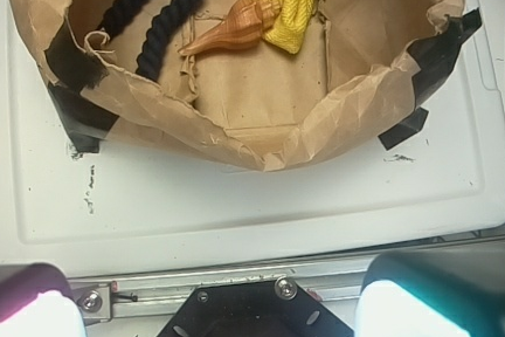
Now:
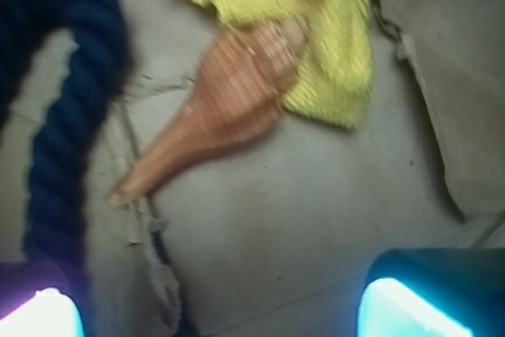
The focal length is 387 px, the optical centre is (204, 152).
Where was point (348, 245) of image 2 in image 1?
[278, 108]
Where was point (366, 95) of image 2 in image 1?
[299, 37]
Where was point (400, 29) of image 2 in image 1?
[326, 18]
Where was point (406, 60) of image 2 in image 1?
[326, 33]
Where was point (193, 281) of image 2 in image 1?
[202, 104]
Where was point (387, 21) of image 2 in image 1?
[321, 14]
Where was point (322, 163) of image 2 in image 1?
[275, 68]
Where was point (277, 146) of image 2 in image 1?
[257, 56]
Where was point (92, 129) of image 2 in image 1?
[178, 23]
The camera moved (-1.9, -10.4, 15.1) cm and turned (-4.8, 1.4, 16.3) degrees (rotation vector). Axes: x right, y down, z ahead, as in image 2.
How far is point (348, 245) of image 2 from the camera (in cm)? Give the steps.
Same point in image 1: (278, 108)
Lens distortion: small
Without the rotation = (278, 108) rotated by (4.8, -1.4, -16.3) degrees = (249, 57)
Parallax in y = 57 - 245 = -188 px
Pixels from centre = 57 - 152 = -95 px
Depth = (focal length * move down - pixels from centre * move ahead) / parallax = (387 * (-10.4) - (-95) * 15.1) / (-188) = (-4024.8 - (-1434.5)) / (-188) = -2590.3 / (-188) = 13.8 cm
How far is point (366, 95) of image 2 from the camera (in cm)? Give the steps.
Same point in image 1: (299, 37)
Lens distortion: small
Without the rotation = (299, 37) rotated by (4.8, -1.4, -16.3) degrees = (250, -20)
Parallax in x = 250 - 366 = -116 px
Pixels from centre = 250 - 204 = 46 px
Depth = (focal length * move right - pixels from centre * move ahead) / parallax = (387 * (-1.9) - 46 * 15.1) / (-116) = (-735.3 - 694.6) / (-116) = -1429.9 / (-116) = 12.3 cm
